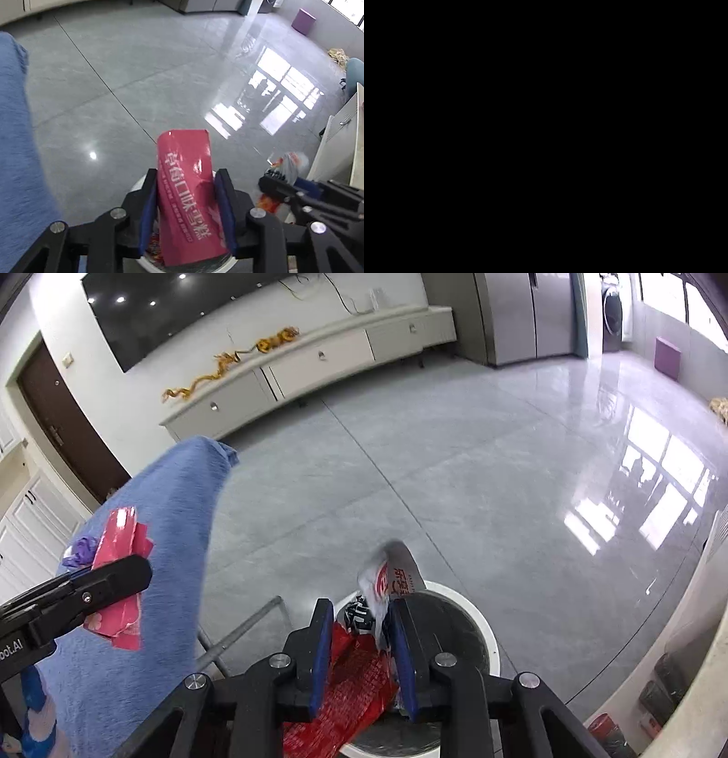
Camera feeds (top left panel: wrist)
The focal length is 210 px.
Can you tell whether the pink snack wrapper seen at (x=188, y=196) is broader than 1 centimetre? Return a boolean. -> True
